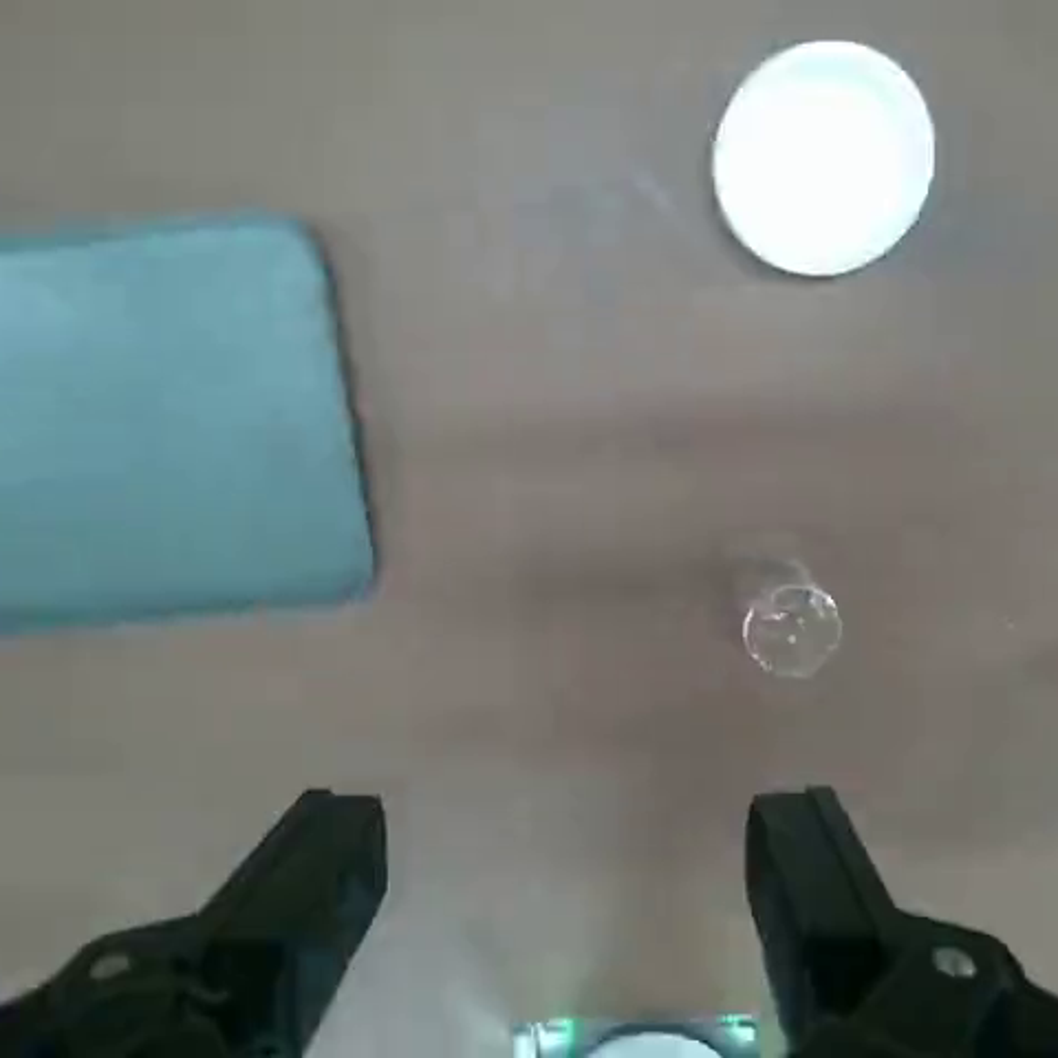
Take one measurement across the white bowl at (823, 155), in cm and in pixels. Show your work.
Physical size ≈ 12.3 cm
Opposite edges: (710, 158), (935, 158)
Size in pixels = 935 − 710 = 225 px
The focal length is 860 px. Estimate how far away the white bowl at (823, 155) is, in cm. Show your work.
Distance from the camera = focal length × physical size / size in pixels = 860 × 12.3 / 225 = 47.0 cm
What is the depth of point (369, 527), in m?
0.560
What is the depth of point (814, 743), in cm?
61.8
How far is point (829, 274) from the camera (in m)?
0.482
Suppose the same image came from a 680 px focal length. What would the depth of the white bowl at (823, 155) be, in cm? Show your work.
Distance from the camera = focal length × physical size / size in pixels = 680 × 12.3 / 225 = 37.2 cm
